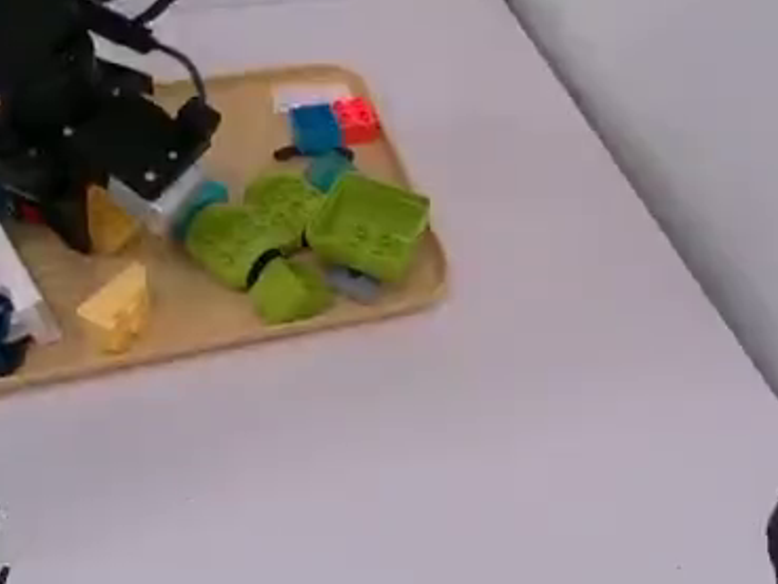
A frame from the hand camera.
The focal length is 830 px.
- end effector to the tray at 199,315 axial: 362 mm
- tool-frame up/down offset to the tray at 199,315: down: 211 mm
